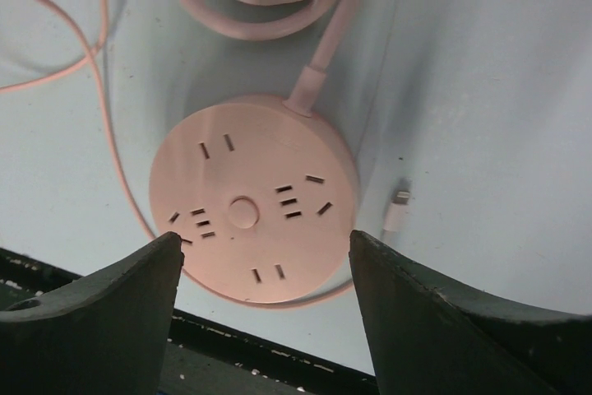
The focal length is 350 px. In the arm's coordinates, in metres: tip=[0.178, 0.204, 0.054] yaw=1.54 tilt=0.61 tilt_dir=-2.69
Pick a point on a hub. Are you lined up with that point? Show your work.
Hub: pixel (252, 202)
Going straight down, the gripper lands at: (274, 226)
Error right in the image ≈ -0.010 m
Error up in the image ≈ 0.012 m
Image right, in the arm's axes = (cos(yaw), sin(yaw)) = (cos(1.54), sin(1.54)) = (0.031, 1.000)
Image up, in the arm's axes = (-sin(yaw), cos(yaw)) = (-1.000, 0.031)
Move = error right · image right + error up · image up = -0.010 · (0.031, 1.000) + 0.012 · (-1.000, 0.031) = (-0.012, -0.010) m
New position = tip + move = (0.178, 0.204) + (-0.012, -0.010) = (0.166, 0.194) m
Length of the move = √((-0.012)² + (-0.010)²) = 0.016 m
Lined up (within 0.02 m)? 0.016 < 0.02, so yes
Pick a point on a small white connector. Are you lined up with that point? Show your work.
Small white connector: pixel (400, 204)
Going straight down, the gripper lands at: (274, 226)
Error right in the image ≈ 0.055 m
Error up in the image ≈ 0.008 m
Image right, in the arm's axes = (cos(yaw), sin(yaw)) = (cos(1.54), sin(1.54)) = (0.031, 1.000)
Image up, in the arm's axes = (-sin(yaw), cos(yaw)) = (-1.000, 0.031)
Move = error right · image right + error up · image up = 0.055 · (0.031, 1.000) + 0.008 · (-1.000, 0.031) = (-0.006, 0.055) m
New position = tip + move = (0.178, 0.204) + (-0.006, 0.055) = (0.172, 0.259) m
Length of the move = √((-0.006)² + 0.055²) = 0.055 m
Lined up (within 0.02 m)? 0.055 ≥ 0.02, so no
